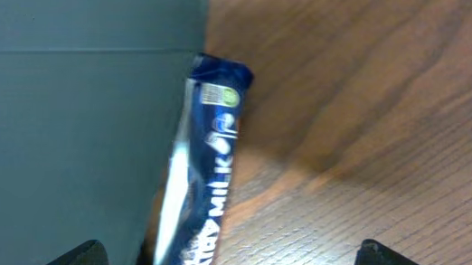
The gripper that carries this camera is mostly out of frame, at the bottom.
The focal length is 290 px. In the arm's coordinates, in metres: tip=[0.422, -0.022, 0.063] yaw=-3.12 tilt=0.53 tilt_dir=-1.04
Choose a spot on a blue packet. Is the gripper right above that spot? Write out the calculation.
Blue packet: pixel (219, 80)
Spot straight below the gripper: (264, 222)
Offset right in the image ≈ -0.019 m
Offset up in the image ≈ 0.074 m
Image right, in the arm's axes = (cos(yaw), sin(yaw)) = (cos(-3.12), sin(-3.12)) = (-1.000, -0.022)
Image up, in the arm's axes = (-sin(yaw), cos(yaw)) = (0.022, -1.000)
Move = offset right × image right + offset up × image up = -0.019 × (-1.000, -0.022) + 0.074 × (0.022, -1.000) = (0.021, -0.074) m
Goal = tip + move = (0.422, -0.022) + (0.021, -0.074) = (0.443, -0.096) m
Length of the move = √(0.021² + (-0.074)²) = 0.077 m
Lined up (within 0.02 m)? 0.077 ≥ 0.02, so no
